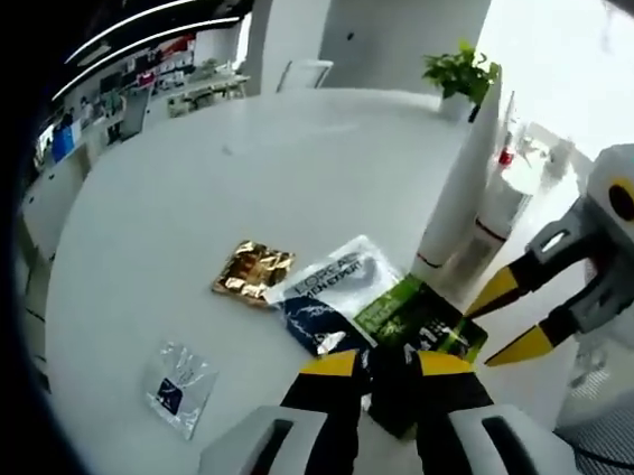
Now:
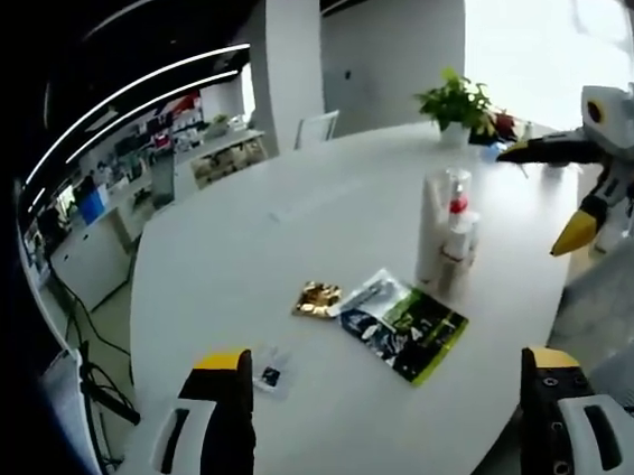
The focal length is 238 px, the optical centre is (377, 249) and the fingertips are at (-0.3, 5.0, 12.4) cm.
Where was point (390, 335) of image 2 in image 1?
[366, 351]
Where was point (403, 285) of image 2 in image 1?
[393, 265]
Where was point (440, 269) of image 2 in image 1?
[463, 248]
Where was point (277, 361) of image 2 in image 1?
[180, 370]
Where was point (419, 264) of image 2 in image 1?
[430, 235]
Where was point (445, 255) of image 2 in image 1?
[480, 227]
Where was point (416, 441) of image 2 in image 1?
out of view
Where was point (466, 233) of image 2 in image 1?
[527, 196]
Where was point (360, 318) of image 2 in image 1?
[316, 314]
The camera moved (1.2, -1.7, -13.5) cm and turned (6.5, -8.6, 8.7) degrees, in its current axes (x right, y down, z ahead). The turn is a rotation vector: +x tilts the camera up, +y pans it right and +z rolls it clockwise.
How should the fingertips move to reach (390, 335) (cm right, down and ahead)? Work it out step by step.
In image 1: (366, 351)
Lens distortion: small
Corrected for the turn = (366, 351) rotated by (-6.5, 8.6, -8.7) degrees = (421, 384)
Parallax in y = 384 - 335 = 49 px
Pixels from centre = 384 - 249 = 135 px
Depth = (focal length · move down - pixels from centre · move ahead) / parallax = (238 · (-1.7) - 135 · (-13.5)) / 49 = (-404.6 - (-1822.5)) / 49 = 1417.9 / 49 = 28.9 cm
Right of the camera ≈ 1.6 cm
Down from the camera ≈ 11.0 cm
Offset = (right, down, depth) - fingertips = (1.6, 11.0, 28.9) - (-0.3, 5.0, 12.4) = (1.9, 6.0, 16.5) cm
Between the fingers? no
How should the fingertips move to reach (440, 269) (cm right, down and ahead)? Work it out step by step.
In image 1: (463, 248)
Lens distortion: small
Corrected for the turn = (463, 248) rotated by (-6.5, 8.6, -8.7) degrees = (507, 259)
Parallax in x = 507 - 440 = 67 px
Pixels from centre = 507 - 377 = 130 px
Depth = (focal length · move right - pixels from centre · move ahead) / parallax = (238 · 1.2 - 130 · (-13.5)) / 67 = (285.6 - (-1755)) / 67 = 2040.6 / 67 = 30.5 cm
Right of the camera ≈ 8.3 cm
Down from the camera ≈ 2.6 cm
Offset = (right, down, depth) - fingertips = (8.3, 2.6, 30.5) - (-0.3, 5.0, 12.4) = (8.6, -2.4, 18.1) cm
Between the fingers? no
